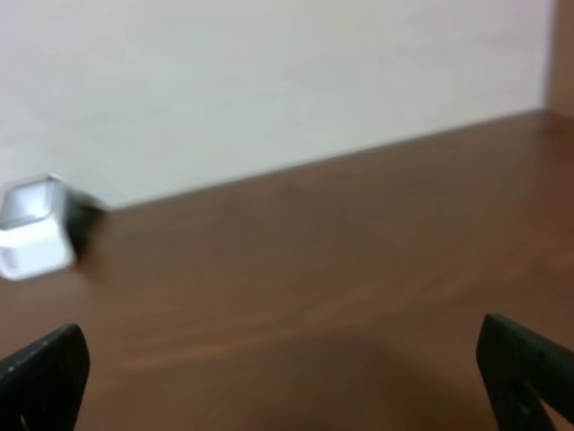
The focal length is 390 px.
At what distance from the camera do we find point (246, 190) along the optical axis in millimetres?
569

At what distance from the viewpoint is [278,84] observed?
21.91 inches

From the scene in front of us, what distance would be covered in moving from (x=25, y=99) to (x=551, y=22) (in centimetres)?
76.4

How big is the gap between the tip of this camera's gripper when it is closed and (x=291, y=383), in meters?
0.207

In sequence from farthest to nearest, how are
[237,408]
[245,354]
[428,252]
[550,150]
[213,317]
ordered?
[550,150] → [428,252] → [213,317] → [245,354] → [237,408]

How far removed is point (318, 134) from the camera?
0.600 m

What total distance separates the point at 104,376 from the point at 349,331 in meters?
0.206

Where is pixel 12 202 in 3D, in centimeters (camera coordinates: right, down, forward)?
(-35.5, -1.6, 48.6)

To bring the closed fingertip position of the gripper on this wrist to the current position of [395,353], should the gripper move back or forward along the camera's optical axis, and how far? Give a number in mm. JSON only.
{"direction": "forward", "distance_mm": 194}

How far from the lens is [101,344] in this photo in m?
0.349

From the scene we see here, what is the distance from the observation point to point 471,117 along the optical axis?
24.80 inches

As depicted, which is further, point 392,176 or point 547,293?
point 392,176

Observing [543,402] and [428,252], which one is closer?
[543,402]

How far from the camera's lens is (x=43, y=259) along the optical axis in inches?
17.98

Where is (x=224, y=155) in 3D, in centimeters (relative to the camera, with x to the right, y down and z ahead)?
(-9.6, -9.2, 58.9)

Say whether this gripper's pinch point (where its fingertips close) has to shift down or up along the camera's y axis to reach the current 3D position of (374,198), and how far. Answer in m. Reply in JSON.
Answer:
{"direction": "up", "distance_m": 0.056}

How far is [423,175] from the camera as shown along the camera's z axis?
1.687 feet

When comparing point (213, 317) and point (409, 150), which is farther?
point (409, 150)

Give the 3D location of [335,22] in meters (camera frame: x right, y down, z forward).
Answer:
(0.066, -0.266, 0.533)

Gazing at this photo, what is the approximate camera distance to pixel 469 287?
1.090 ft

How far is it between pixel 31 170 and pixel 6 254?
161 mm

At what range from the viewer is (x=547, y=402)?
7.3 cm

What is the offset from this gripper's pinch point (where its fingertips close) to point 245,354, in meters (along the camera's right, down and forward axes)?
(-0.030, 0.078, 0.216)

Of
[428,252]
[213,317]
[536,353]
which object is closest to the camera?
[536,353]

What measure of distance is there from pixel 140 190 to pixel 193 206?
101 mm

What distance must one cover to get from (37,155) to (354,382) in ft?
1.736

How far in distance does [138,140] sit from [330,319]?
0.395 meters
